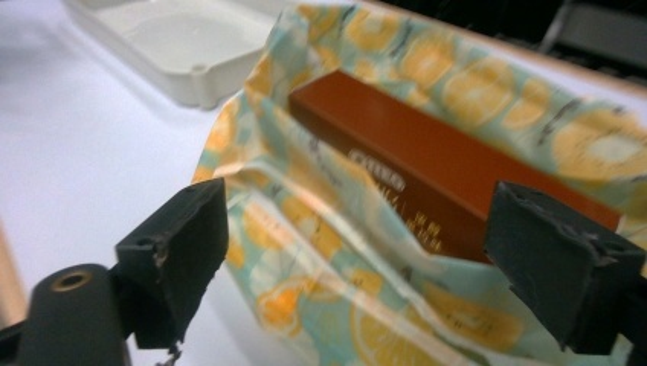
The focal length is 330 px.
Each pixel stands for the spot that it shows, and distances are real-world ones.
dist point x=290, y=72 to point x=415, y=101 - 10.8 centimetres.
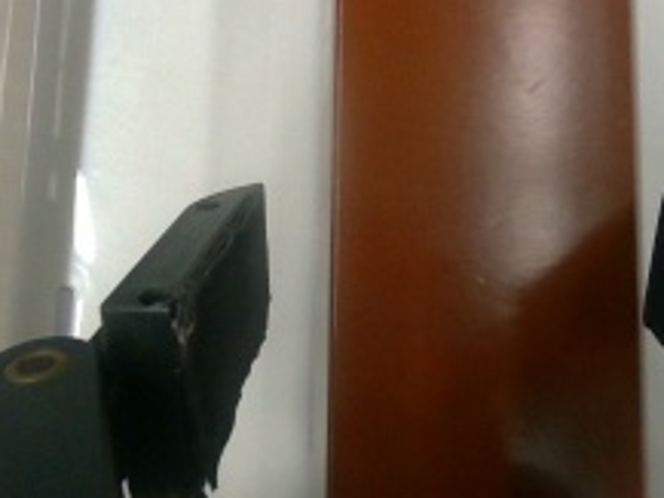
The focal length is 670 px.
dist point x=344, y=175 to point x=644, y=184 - 10.6 centimetres.
